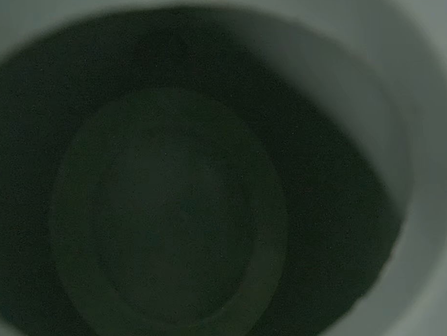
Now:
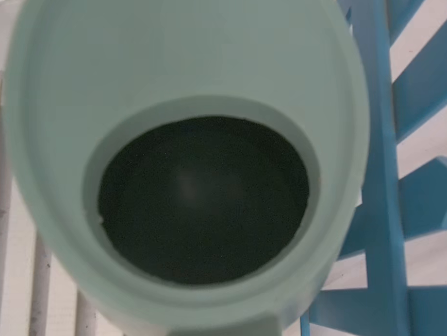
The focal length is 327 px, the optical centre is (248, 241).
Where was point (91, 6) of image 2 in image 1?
out of view
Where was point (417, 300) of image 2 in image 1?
moved
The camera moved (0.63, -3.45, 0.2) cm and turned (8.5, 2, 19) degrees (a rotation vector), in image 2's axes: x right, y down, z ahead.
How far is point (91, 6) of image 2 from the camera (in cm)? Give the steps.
Match in image 1: out of view, so can't triangulate
Depth: about 7.1 cm
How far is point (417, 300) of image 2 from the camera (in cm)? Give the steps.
Match in image 1: it moved, so can't triangulate
Depth: about 10.8 cm
